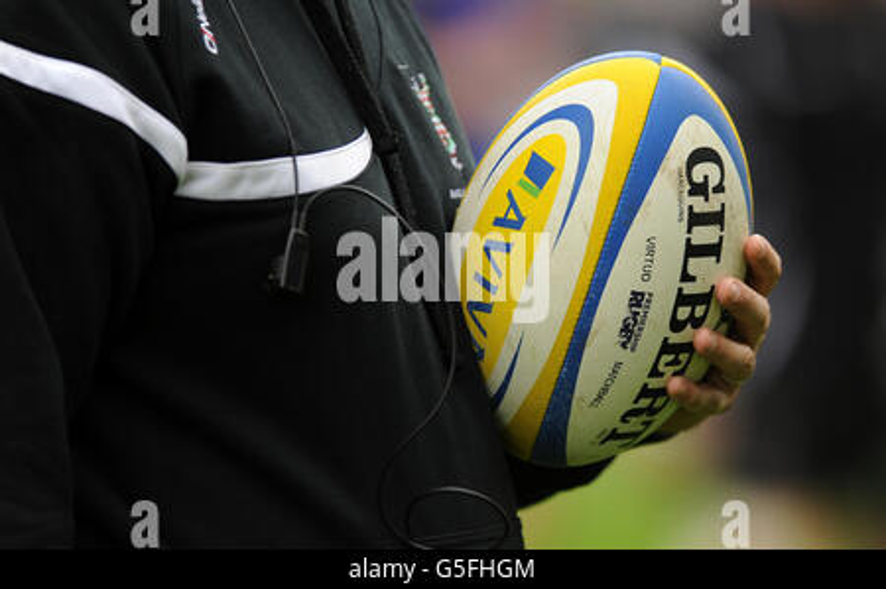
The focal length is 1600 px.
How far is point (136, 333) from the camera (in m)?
0.906
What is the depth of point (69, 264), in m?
0.841
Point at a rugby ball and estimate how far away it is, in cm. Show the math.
Pixel: (599, 251)
Edges: (544, 463), (650, 54)
Span in pixels = sqrt((650 - 544)^2 + (463 - 54)^2) = 423 px
Physical span ≈ 27.5 cm
Depth = focal length * physical span / span in pixels = 1600 * 27.5 / 423 = 104.0 cm
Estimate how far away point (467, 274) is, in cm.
104.2
